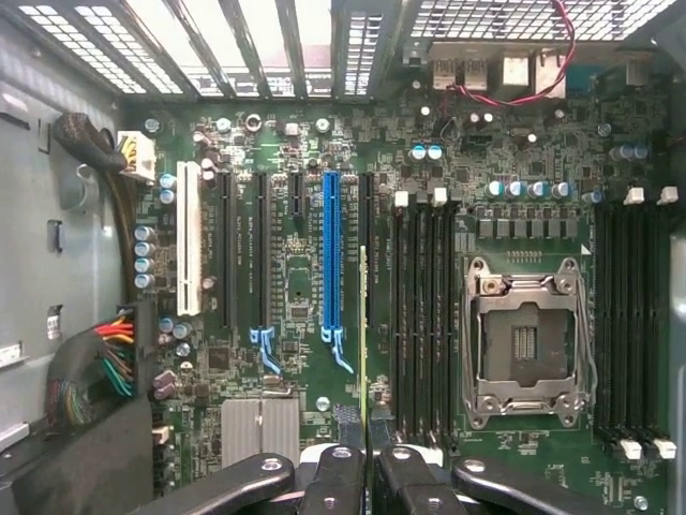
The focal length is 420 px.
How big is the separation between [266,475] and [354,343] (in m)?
0.162

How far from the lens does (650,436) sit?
24.6cm

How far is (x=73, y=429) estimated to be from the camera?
0.173 metres

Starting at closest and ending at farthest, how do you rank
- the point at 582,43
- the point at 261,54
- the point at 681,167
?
the point at 261,54, the point at 582,43, the point at 681,167

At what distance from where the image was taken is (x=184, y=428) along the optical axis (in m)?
0.250

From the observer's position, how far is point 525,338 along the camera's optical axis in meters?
0.253

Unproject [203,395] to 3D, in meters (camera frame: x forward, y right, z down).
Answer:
(0.248, -0.082, 0.078)

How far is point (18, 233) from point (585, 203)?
29.2 cm

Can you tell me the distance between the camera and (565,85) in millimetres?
248

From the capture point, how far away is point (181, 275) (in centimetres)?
23.5

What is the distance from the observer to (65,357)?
0.600 ft

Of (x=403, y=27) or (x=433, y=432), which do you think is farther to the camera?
(x=433, y=432)

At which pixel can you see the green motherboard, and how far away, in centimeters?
[289,279], 25.1 centimeters

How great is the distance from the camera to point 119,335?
8.48 inches

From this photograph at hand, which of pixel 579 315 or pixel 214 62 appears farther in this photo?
pixel 579 315

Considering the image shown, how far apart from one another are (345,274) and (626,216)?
17.3cm

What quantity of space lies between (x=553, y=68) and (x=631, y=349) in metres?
0.171

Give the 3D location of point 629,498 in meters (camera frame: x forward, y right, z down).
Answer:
(0.259, 0.178, 0.146)
